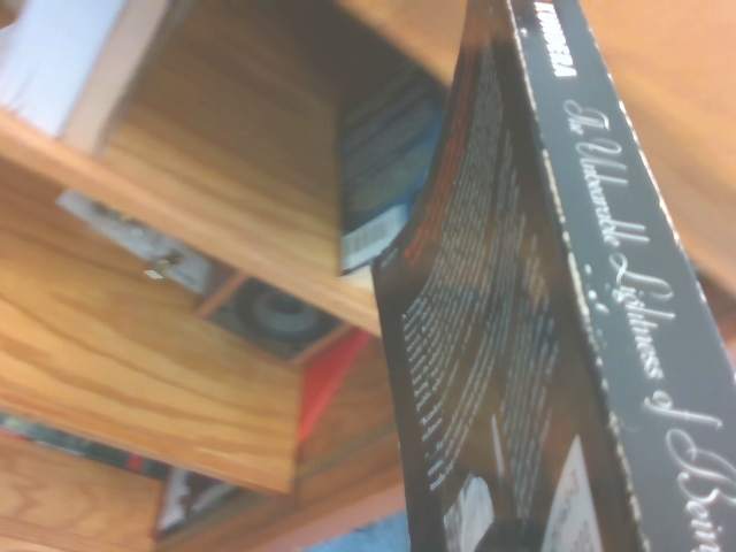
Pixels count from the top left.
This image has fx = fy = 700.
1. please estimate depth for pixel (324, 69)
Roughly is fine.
62cm, roughly.
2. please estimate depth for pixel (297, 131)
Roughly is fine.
56cm, roughly.
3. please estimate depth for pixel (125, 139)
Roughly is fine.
44cm, roughly.
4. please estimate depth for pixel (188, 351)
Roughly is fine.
81cm, roughly.
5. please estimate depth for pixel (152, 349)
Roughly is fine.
79cm, roughly.
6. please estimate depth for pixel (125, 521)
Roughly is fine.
104cm, roughly.
